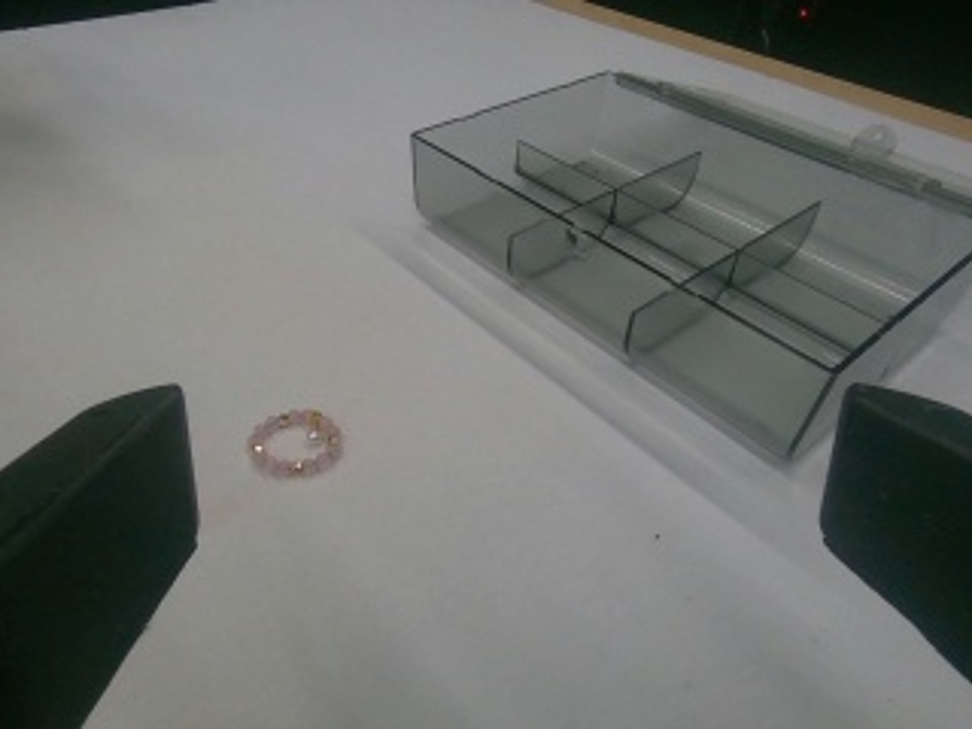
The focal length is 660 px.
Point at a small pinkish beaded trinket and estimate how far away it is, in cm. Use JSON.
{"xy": [323, 438], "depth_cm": 20.7}
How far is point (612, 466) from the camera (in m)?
0.20
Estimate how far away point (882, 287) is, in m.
0.26
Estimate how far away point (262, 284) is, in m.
0.27
